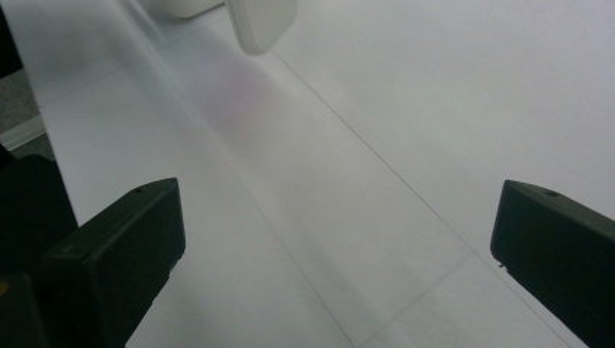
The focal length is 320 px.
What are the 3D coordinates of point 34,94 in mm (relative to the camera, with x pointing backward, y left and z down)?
(-284, 248, -71)

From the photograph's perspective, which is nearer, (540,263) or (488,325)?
(540,263)

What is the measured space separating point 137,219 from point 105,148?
221mm

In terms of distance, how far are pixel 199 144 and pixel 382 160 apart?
140mm

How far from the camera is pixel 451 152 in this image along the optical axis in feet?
0.75

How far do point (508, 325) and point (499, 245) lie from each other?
120 millimetres

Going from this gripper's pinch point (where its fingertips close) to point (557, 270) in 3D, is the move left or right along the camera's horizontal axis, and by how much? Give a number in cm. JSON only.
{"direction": "right", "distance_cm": 4.9}

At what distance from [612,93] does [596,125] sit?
38mm

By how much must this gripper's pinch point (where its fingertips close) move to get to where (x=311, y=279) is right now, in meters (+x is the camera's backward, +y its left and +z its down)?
(-0.080, 0.006, 0.058)

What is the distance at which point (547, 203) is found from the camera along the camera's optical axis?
0.246ft

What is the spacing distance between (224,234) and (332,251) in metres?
0.07

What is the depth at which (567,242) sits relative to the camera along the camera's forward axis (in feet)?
0.23

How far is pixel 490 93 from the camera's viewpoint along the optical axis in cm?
25.2

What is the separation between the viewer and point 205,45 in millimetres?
302

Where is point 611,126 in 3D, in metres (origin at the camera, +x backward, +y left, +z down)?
(-0.230, -0.223, -0.034)

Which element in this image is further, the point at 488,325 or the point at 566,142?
the point at 566,142

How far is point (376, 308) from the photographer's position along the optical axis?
182 mm

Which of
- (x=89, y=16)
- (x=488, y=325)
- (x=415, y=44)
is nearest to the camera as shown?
(x=488, y=325)

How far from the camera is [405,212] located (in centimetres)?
20.9

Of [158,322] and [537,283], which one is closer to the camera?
[537,283]

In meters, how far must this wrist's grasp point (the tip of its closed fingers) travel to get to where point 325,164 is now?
0.12

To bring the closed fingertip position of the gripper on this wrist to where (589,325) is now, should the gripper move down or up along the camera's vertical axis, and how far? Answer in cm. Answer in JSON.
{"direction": "down", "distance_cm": 2.5}

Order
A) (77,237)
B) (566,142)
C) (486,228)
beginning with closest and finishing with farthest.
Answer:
1. (77,237)
2. (486,228)
3. (566,142)

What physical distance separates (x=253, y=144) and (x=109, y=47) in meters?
0.20

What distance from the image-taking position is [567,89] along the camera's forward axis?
0.25m

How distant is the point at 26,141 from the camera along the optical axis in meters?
1.45

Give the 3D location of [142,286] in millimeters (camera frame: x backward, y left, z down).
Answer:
(-71, 37, 25)
